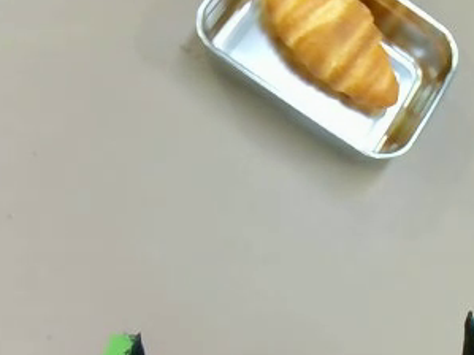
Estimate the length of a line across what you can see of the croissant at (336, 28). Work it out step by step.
Physical span ≈ 7.1 cm
Edges: (304, 71), (358, 0)
Span in pixels = √((358 - 304)² + (71 - 0)²) = 89 px
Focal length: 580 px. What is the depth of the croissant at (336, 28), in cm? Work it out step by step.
Depth = focal length · physical span / span in pixels = 580 · 7.1 / 89 = 46.3 cm
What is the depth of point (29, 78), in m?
0.430
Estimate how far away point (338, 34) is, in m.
0.436
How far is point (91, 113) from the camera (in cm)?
43.4
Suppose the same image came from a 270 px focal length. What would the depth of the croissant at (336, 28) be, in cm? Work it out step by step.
Depth = focal length · physical span / span in pixels = 270 · 7.1 / 89 = 21.5 cm
